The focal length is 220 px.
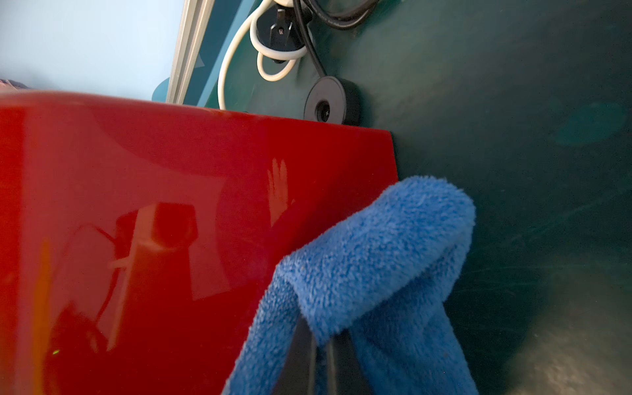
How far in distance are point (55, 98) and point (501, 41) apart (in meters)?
0.193

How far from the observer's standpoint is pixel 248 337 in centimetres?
8.0

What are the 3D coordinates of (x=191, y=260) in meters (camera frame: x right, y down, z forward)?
(-0.048, 0.025, 0.085)

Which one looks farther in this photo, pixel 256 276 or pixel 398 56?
pixel 398 56

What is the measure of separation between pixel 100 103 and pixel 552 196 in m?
0.189

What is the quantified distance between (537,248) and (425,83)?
10.5 cm

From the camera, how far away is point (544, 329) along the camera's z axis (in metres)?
0.104

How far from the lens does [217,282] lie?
0.291 ft

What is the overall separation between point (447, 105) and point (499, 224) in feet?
0.227

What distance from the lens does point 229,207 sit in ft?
0.303

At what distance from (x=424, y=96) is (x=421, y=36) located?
37 mm

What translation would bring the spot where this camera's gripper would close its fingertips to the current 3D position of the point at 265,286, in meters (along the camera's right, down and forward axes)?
(-0.022, -0.011, 0.002)

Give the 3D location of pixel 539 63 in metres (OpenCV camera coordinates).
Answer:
(0.106, -0.056, 0.104)

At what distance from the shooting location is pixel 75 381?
7.0 cm

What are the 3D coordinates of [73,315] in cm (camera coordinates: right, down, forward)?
(-7.6, 3.7, 6.9)

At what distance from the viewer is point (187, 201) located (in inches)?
3.37

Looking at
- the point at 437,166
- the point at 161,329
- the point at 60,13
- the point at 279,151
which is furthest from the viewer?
the point at 60,13

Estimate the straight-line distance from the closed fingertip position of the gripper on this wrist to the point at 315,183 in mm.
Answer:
58

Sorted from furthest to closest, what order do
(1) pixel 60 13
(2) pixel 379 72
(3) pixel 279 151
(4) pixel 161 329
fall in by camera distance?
1. (1) pixel 60 13
2. (2) pixel 379 72
3. (3) pixel 279 151
4. (4) pixel 161 329

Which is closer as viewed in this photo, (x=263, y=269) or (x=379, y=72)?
(x=263, y=269)

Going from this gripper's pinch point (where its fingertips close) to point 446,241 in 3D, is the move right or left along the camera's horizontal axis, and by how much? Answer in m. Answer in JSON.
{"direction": "right", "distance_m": 0.047}

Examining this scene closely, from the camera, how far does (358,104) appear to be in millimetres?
183

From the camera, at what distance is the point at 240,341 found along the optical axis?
0.300 ft

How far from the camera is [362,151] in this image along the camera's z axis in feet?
0.451

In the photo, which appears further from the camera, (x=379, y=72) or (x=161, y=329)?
(x=379, y=72)

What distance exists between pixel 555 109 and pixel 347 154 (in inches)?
3.78

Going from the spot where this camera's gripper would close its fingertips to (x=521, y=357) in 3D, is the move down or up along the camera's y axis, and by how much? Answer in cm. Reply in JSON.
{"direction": "down", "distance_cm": 2.8}
